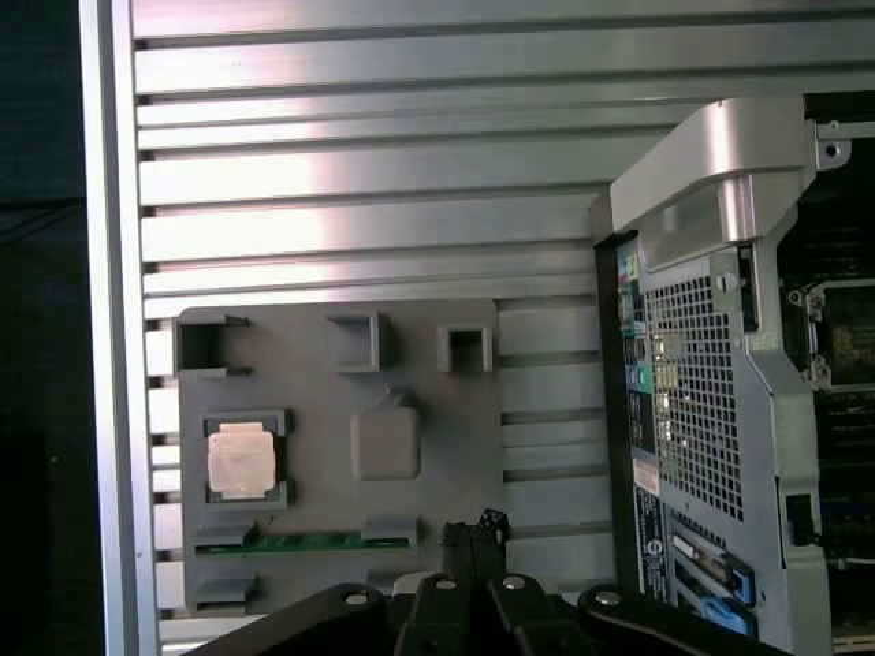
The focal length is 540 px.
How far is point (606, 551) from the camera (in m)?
0.376
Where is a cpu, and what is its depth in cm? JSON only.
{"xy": [242, 458], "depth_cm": 35.1}
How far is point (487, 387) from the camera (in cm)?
37.3
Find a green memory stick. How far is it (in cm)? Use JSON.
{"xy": [304, 543], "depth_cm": 34.9}
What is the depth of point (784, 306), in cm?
36.2
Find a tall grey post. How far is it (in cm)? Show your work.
Pixel: (386, 440)
Endpoints: (385, 406), (385, 480)
Apparent size = 480 - 406 = 74 px
Actual size ~ 3.1 cm
Distance = focal length * actual size / apparent size = 540 * 3.1 / 74 = 22.6 cm
